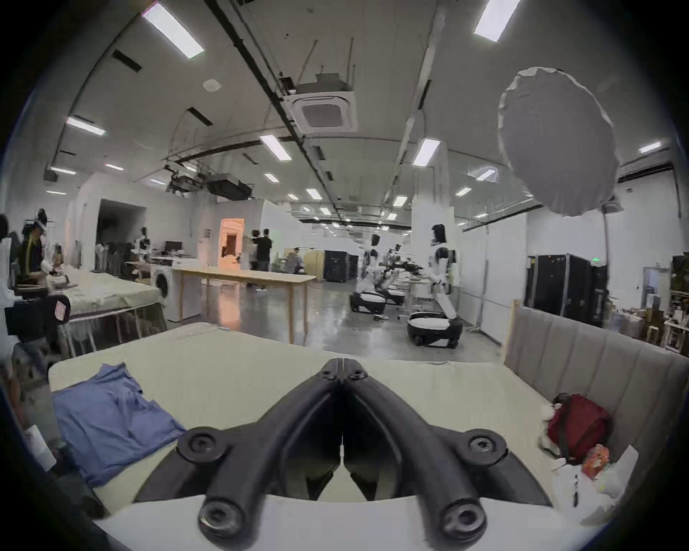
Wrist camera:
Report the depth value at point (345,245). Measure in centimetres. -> 827.0 centimetres.
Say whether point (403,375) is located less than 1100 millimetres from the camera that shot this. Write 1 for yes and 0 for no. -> 1
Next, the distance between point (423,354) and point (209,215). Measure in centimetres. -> 842.9 centimetres.
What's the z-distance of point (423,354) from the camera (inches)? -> 82.3 inches.
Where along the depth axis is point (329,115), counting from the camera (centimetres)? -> 258.0 centimetres.
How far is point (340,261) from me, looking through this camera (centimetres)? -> 834.0 centimetres.
